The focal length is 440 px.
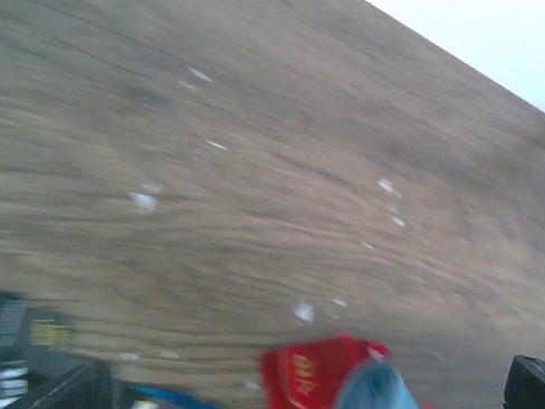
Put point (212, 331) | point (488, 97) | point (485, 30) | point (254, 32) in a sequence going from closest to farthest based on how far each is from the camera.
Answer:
point (212, 331)
point (254, 32)
point (485, 30)
point (488, 97)

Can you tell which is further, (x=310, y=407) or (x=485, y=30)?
(x=485, y=30)

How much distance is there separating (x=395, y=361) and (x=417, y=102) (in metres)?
0.353

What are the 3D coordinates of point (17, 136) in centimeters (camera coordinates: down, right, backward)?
(-4.6, -17.2, -31.0)

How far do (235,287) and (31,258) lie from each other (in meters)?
0.143

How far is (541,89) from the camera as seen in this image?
770 millimetres

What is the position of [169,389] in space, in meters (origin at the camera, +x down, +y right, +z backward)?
(0.128, -0.071, -0.299)

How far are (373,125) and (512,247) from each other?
11.11 inches

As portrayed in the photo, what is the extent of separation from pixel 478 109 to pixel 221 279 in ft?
1.772

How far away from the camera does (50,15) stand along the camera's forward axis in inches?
14.00

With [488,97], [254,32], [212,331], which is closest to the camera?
[212,331]

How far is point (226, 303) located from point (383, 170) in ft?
0.842

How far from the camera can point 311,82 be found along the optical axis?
48.9cm

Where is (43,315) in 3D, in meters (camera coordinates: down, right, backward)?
(0.069, -0.141, -0.276)

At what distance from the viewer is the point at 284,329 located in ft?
1.187

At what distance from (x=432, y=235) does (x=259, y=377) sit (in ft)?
0.930

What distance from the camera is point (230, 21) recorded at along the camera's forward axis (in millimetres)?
456

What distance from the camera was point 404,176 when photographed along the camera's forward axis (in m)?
0.519

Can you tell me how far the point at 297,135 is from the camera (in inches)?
17.67

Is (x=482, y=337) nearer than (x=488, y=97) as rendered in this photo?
Yes

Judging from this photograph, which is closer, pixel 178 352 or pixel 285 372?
pixel 178 352

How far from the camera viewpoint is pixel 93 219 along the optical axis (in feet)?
1.037

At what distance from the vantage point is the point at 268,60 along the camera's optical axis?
46.5cm
